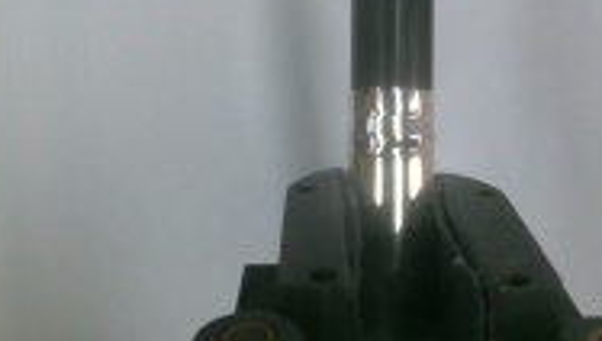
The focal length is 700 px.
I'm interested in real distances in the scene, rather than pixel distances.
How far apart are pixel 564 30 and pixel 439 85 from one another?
3.4 centimetres

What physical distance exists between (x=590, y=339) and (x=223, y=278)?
0.11m

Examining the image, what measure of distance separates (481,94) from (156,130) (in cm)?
8.1

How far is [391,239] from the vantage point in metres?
0.09

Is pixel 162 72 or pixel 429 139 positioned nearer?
pixel 429 139

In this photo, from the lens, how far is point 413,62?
0.08 metres

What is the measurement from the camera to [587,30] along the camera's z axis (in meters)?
0.17

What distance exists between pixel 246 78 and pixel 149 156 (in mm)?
31

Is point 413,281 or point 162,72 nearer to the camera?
point 413,281

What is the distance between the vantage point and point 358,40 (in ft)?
0.28

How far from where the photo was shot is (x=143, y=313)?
0.553ft

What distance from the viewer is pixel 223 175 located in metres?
0.17

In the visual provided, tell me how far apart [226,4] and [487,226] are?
119mm

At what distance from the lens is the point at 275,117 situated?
0.17m

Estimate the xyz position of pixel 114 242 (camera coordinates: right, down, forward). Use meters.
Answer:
(-0.045, 0.018, 0.172)

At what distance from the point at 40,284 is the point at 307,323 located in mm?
121

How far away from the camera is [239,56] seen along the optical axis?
0.582 ft

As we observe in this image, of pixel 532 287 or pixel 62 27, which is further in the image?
pixel 62 27

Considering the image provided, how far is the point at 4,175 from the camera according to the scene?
0.18m

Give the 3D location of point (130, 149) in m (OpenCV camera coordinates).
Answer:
(-0.042, -0.005, 0.175)

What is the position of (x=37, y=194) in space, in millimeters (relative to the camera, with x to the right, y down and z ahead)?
(-65, 6, 175)
